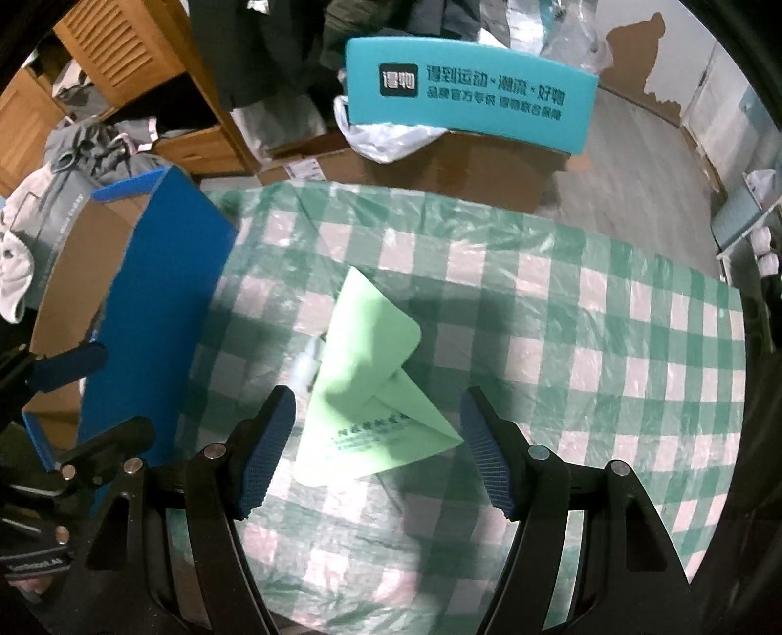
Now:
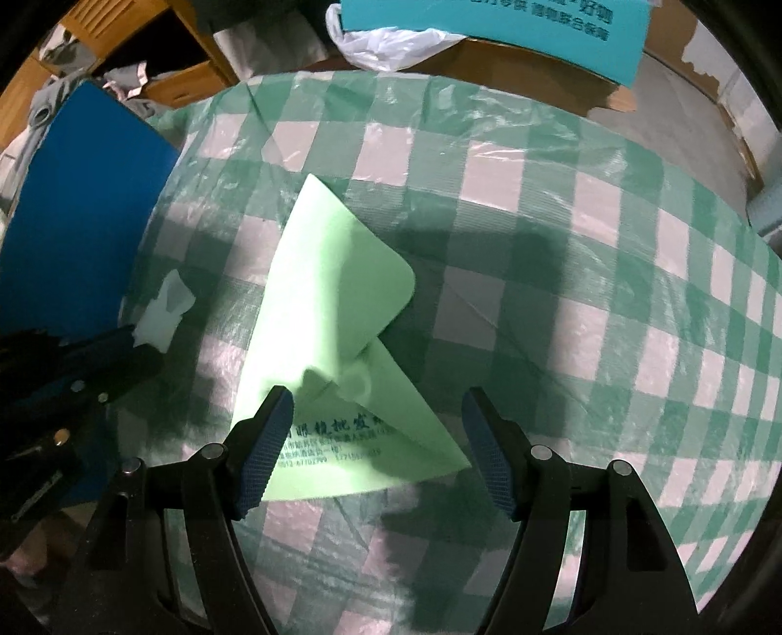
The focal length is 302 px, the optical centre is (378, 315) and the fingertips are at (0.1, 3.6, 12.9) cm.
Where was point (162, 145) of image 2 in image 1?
[227, 227]
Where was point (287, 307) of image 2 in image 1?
[342, 352]
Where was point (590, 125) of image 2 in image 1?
[530, 219]
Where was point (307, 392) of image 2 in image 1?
[358, 403]
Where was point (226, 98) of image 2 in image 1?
[277, 195]
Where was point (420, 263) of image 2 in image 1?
[423, 321]
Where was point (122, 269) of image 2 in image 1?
[199, 323]
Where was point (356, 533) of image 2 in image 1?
[391, 499]
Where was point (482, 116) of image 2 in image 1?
[459, 223]
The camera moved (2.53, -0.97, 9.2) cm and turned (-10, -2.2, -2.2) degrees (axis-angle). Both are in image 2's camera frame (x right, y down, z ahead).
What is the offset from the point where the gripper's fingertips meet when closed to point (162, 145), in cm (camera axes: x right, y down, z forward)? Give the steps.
Match in image 1: (227, 227)
Lens distortion: too large to triangulate
Depth by eye ~ 15.4 cm
Right of the camera ~ -16.0 cm
Down from the camera ~ -12.7 cm
Offset = (right, down, depth) - fingertips = (-16.0, -12.7, 15.4) - (0.1, 3.6, 12.9) = (-16.1, -16.3, 2.5) cm
Would closing now pinch that exact spot? no
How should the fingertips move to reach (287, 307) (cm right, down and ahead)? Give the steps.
Match in image 1: (342, 352)
Lens distortion: small
Without the rotation = (342, 352) rotated by (10, 2.2, 2.2) degrees = (354, 298)
Parallax in x = 354 - 287 = 67 px
Pixels from centre = 354 - 378 = -24 px
Depth = (focal length * move right - pixels from centre * move ahead) / parallax = (302 * 2.53 - (-24) * 9.2) / 67 = (764.06 - (-220.8)) / 67 = 984.86 / 67 = 14.7 cm
Right of the camera ~ -4.6 cm
Down from the camera ~ -0.4 cm
Offset = (right, down, depth) - fingertips = (-4.6, -0.4, 14.7) - (0.1, 3.6, 12.9) = (-4.7, -4.0, 1.8) cm
Would closing now pinch that exact spot? no
